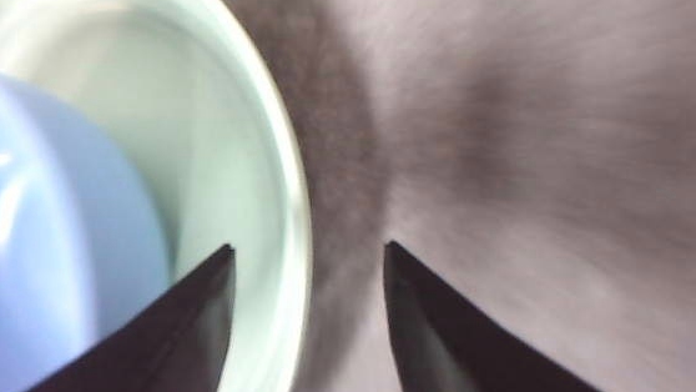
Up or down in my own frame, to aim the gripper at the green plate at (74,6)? In the gripper's frame, the vertical direction toward the green plate at (74,6) is up.
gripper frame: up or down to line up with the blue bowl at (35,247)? In gripper coordinates, pointing straight at the blue bowl at (35,247) requires the gripper to move down.
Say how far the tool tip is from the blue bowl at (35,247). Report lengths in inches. Right now, the blue bowl at (35,247) is 5.2 in from the gripper tips.
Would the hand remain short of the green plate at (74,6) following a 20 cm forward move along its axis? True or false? False.
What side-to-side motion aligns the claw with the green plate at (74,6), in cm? With respect to the gripper tips, the lateral displacement of the green plate at (74,6) is 9.0 cm to the left.
